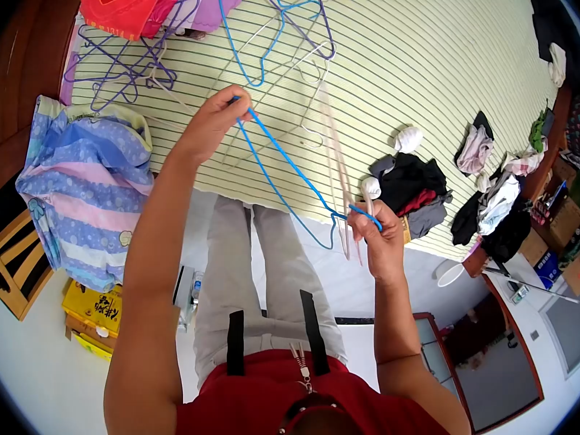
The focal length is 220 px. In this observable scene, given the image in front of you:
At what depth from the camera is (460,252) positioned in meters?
1.033

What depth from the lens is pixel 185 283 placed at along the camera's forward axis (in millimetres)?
1183

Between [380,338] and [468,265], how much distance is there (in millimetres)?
1183

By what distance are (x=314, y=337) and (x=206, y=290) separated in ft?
0.975

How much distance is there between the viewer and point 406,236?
0.766 m

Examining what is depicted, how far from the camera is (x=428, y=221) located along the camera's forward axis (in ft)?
2.412

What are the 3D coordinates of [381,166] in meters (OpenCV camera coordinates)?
(0.281, -0.155, 0.632)

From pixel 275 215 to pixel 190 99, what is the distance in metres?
0.480

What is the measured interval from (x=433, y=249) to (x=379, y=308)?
2.749 feet

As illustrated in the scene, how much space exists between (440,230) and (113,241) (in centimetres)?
133.0

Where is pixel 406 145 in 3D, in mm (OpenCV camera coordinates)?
(334, -203, 554)

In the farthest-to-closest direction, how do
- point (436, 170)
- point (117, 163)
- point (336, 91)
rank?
point (436, 170), point (117, 163), point (336, 91)

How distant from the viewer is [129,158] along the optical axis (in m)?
0.485

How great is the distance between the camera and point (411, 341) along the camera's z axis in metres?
0.309

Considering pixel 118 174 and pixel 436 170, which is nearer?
pixel 118 174

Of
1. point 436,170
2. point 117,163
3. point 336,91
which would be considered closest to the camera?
point 336,91

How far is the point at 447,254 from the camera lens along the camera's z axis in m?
1.036

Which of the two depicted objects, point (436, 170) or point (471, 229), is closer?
point (436, 170)

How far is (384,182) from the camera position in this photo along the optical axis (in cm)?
65.1

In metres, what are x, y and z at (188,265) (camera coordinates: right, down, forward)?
(-0.645, 0.308, 1.289)

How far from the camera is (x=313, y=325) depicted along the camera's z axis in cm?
37.9

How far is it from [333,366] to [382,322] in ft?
0.405
